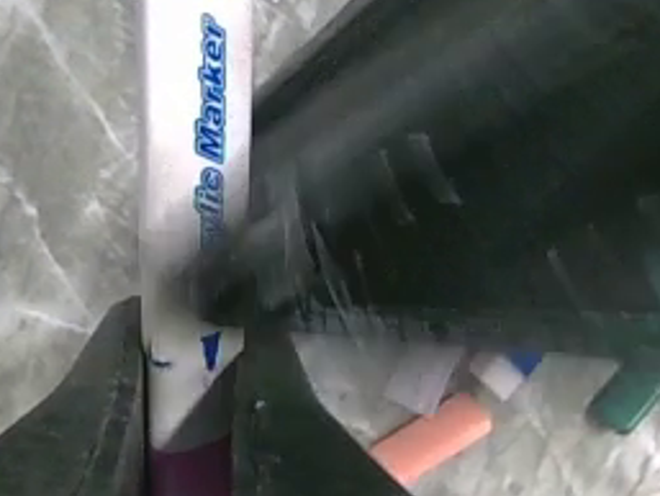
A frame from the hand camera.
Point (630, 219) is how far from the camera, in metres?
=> 0.086
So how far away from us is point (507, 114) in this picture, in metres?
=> 0.084
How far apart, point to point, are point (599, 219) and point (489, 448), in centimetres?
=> 20.8
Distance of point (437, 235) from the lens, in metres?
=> 0.088
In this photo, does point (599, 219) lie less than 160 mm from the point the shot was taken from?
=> yes
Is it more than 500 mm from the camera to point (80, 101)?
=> no
